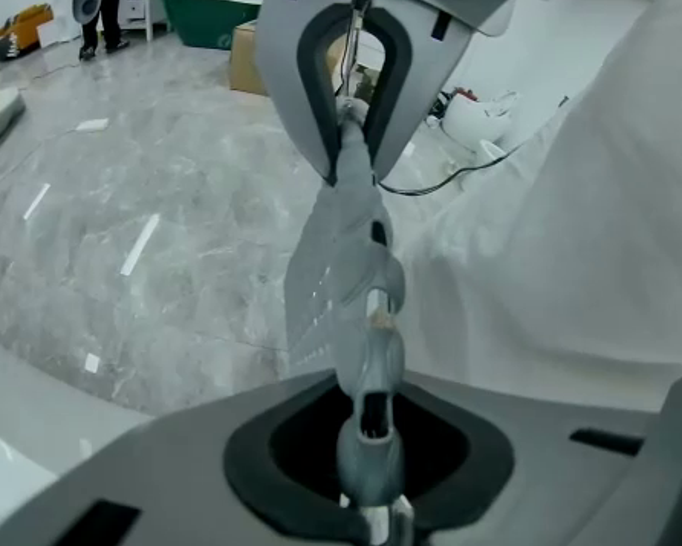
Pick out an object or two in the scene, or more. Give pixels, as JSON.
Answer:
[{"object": "bath mat", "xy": [349, 254]}]

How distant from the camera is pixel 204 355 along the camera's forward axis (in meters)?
0.814

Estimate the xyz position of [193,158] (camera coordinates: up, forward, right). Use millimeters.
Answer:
(661, 1169, -881)

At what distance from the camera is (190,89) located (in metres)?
1.426

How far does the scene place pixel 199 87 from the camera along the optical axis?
4.802ft

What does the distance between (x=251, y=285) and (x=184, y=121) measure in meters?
1.322

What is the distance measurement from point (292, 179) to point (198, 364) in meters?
1.059

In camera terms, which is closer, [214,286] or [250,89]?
[214,286]

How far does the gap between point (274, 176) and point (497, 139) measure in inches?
97.46

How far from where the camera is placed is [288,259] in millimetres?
1074

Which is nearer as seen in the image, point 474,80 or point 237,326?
point 237,326

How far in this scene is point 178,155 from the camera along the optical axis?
114.5 centimetres

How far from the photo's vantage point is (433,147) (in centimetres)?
192.7

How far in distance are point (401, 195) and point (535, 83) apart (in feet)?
7.585

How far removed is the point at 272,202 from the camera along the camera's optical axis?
1.191 metres

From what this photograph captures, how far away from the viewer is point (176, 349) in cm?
79.1

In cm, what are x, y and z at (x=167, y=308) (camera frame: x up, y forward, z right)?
(-14.9, 83.9, -70.8)

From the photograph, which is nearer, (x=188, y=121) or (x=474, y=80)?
(x=188, y=121)
